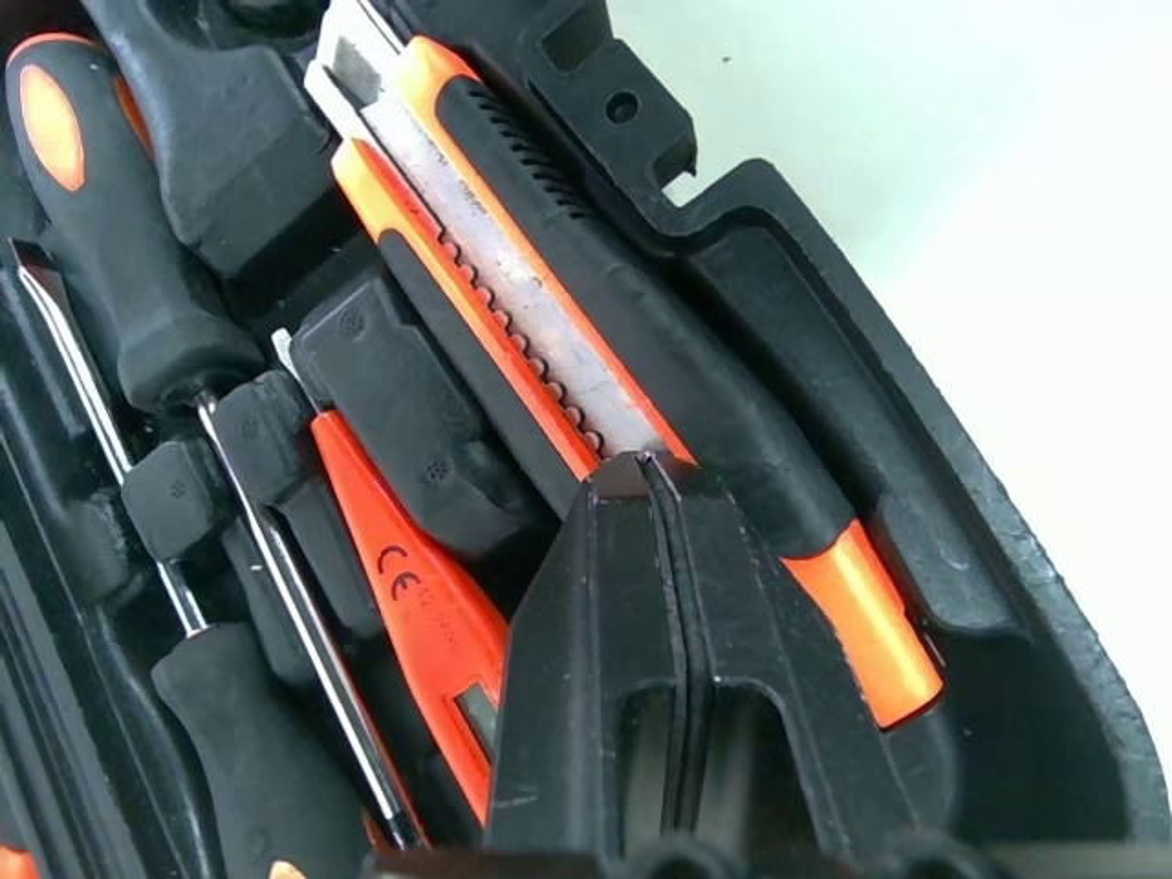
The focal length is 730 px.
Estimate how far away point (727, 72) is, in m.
0.127
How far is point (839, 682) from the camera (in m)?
0.062
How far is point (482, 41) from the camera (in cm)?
11.7
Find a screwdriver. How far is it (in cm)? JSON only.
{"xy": [445, 627], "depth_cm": 11.1}
